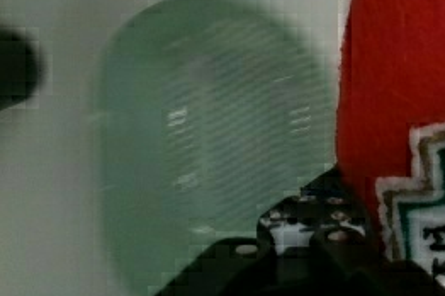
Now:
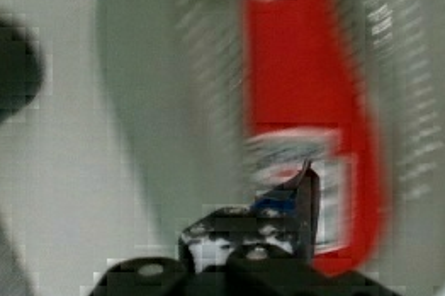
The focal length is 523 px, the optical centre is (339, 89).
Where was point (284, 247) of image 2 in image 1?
on the gripper
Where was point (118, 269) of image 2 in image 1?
on the gripper
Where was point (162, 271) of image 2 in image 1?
on the gripper
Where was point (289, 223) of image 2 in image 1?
on the gripper
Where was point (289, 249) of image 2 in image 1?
on the gripper
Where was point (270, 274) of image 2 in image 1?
on the gripper
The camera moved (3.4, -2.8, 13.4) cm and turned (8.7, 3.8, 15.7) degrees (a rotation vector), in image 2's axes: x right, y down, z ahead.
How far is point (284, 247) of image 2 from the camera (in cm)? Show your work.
Same point in image 1: it moves with the camera, so can't triangulate
Estimated depth ≈ 10.8 cm
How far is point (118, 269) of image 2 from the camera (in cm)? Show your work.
Same point in image 1: it moves with the camera, so can't triangulate
Estimated depth ≈ 9.8 cm
